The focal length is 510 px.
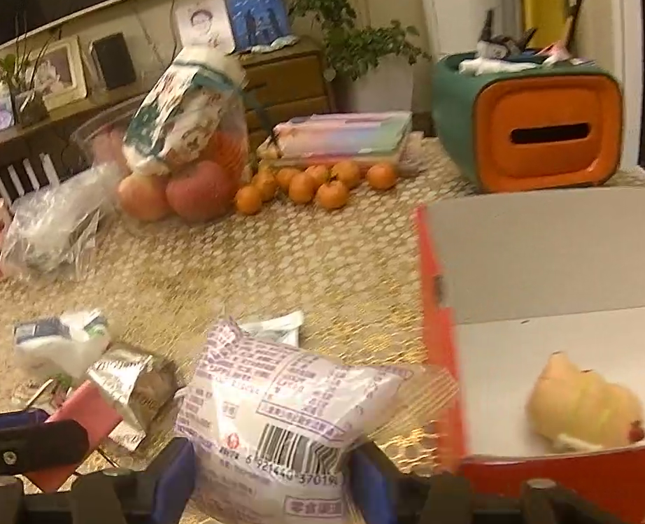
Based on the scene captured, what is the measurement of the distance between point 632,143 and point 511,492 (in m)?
1.64

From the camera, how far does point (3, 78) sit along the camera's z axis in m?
1.73

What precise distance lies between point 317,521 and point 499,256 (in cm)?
28.7

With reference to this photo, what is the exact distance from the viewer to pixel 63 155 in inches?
73.96

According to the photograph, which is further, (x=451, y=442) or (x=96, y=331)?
(x=96, y=331)

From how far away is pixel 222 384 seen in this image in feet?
0.45

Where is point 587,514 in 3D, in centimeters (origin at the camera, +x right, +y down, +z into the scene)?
(4.6, 4.1, 7.3)

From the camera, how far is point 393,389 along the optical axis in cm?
12.5

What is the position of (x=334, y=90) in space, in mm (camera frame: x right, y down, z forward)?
(47, -595, 1743)

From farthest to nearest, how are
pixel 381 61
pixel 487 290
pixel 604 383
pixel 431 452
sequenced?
1. pixel 381 61
2. pixel 487 290
3. pixel 431 452
4. pixel 604 383

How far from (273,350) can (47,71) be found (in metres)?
2.16

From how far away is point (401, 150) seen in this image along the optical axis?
653 mm

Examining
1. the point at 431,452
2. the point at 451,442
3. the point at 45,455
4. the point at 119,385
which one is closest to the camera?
the point at 45,455

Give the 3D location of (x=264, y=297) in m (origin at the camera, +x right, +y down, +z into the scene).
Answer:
(-0.053, 0.033, 0.479)

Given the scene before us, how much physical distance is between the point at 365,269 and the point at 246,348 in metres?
0.35

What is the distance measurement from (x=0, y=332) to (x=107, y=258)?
0.535ft

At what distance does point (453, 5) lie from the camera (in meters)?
1.54

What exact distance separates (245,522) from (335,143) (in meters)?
0.58

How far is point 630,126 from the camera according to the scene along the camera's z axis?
141.8 cm

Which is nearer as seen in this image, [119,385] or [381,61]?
[119,385]

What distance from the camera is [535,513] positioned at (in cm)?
7.4

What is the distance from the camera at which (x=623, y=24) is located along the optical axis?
1268mm

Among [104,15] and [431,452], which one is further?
[104,15]
